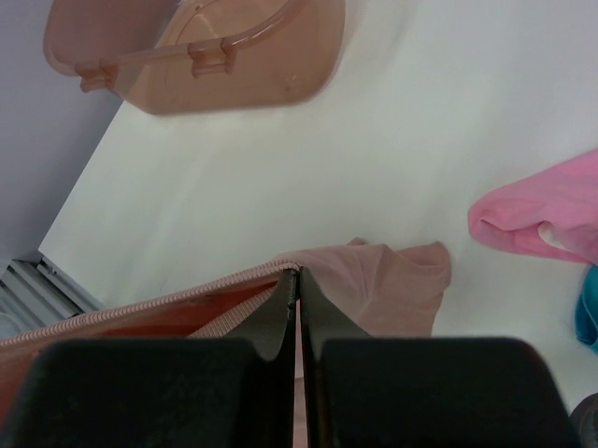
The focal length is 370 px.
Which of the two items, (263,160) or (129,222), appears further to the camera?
(129,222)

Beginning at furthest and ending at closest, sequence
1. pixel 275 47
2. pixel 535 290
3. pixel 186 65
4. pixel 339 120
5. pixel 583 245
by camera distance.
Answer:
1. pixel 339 120
2. pixel 186 65
3. pixel 275 47
4. pixel 535 290
5. pixel 583 245

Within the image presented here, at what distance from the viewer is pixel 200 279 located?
49.4 centimetres

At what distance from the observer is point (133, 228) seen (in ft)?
1.85

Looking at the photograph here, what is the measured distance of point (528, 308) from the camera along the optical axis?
1.148 feet

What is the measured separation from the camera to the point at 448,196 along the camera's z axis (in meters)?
0.41

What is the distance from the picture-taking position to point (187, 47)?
1.270 ft

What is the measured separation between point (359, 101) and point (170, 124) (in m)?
0.31

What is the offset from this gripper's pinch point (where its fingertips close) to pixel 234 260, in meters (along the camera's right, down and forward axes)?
(-0.087, 0.024, 0.332)

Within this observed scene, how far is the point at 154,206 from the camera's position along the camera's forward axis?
1.834 feet

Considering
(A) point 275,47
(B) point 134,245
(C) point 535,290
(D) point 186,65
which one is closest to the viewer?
(C) point 535,290

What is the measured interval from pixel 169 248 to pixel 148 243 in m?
0.04

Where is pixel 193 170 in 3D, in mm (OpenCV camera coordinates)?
(-164, -87, 550)

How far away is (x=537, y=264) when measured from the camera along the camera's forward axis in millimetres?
357

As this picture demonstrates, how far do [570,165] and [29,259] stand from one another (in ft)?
2.73

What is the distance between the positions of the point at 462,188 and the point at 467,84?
0.13m

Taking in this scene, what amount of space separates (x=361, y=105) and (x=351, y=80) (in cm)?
4.2

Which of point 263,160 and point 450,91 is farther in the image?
point 263,160

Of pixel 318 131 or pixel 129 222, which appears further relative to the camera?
pixel 129 222

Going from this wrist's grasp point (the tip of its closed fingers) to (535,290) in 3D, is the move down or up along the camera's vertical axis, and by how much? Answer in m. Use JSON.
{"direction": "down", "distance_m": 0.042}

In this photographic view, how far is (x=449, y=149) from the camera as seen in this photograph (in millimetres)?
418

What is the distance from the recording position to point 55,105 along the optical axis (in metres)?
0.60

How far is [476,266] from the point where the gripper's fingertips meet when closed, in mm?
292

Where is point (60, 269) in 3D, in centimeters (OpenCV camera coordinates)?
(-40.4, 6.9, 60.4)

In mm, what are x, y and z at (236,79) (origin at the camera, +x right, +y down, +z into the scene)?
(-79, -178, 436)

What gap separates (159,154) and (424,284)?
1.480 feet

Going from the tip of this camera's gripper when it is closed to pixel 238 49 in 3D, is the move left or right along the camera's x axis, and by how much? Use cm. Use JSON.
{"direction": "left", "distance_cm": 6.3}
